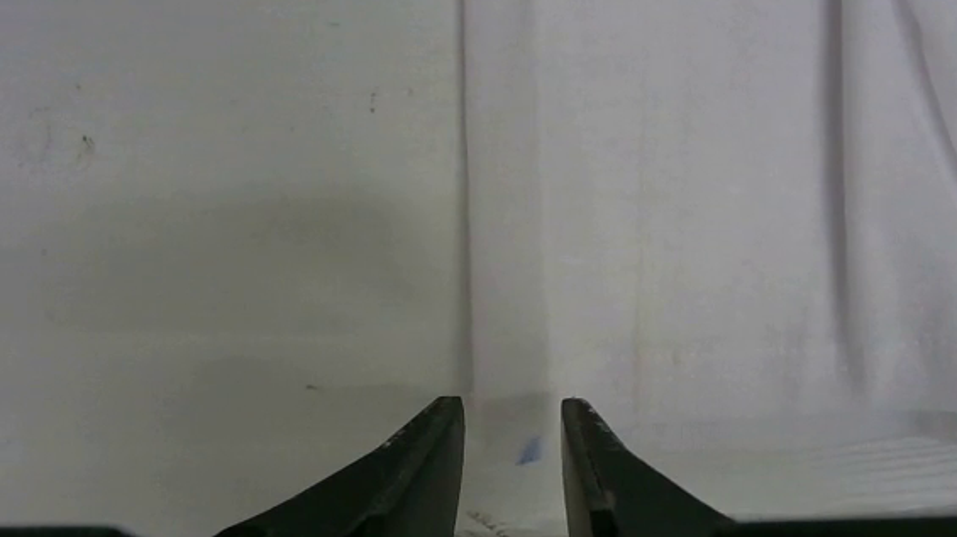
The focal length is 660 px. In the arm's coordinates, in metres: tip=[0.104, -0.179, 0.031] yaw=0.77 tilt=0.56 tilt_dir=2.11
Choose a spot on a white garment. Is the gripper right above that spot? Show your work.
White garment: pixel (769, 193)
Spot straight below the gripper: (496, 367)
Offset right in the image ≈ 0.069 m
Offset up in the image ≈ 0.044 m
Image right, in the arm's axes = (cos(yaw), sin(yaw)) = (cos(0.77), sin(0.77)) = (0.718, 0.696)
Image up, in the arm's axes = (-sin(yaw), cos(yaw)) = (-0.696, 0.718)
Move = offset right × image right + offset up × image up = 0.069 × (0.718, 0.696) + 0.044 × (-0.696, 0.718) = (0.019, 0.080) m
Goal = tip + move = (0.104, -0.179) + (0.019, 0.080) = (0.123, -0.099) m
Length of the move = √(0.019² + 0.080²) = 0.082 m
Lined up (within 0.02 m)? 0.082 ≥ 0.02, so no
